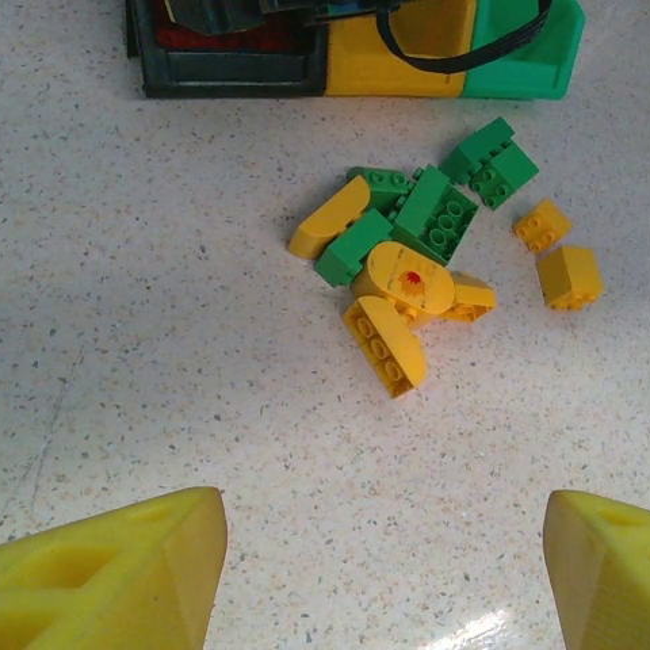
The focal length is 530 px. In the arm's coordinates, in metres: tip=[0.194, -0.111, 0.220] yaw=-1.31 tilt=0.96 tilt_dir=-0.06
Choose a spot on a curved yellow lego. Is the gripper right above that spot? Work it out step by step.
Curved yellow lego: at (347, 203)
Spot straight below the gripper: (219, 540)
Offset right in the picture: about 0.051 m
Offset up in the picture: about 0.202 m
Picture right, in the arm's axes = (cos(yaw), sin(yaw)) = (cos(-1.31), sin(-1.31)) = (0.258, -0.966)
Picture up, in the arm's axes = (-sin(yaw), cos(yaw)) = (0.966, 0.258)
Move = offset right * picture right + offset up * picture up = 0.051 * (0.258, -0.966) + 0.202 * (0.966, 0.258) = (0.208, 0.003) m
Target = tip + move = (0.194, -0.111) + (0.208, 0.003) = (0.402, -0.108) m
Distance to move = sqrt(0.208^2 + 0.003^2) = 0.208 m
Lined up (within 0.02 m)? 0.208 >= 0.02, so no
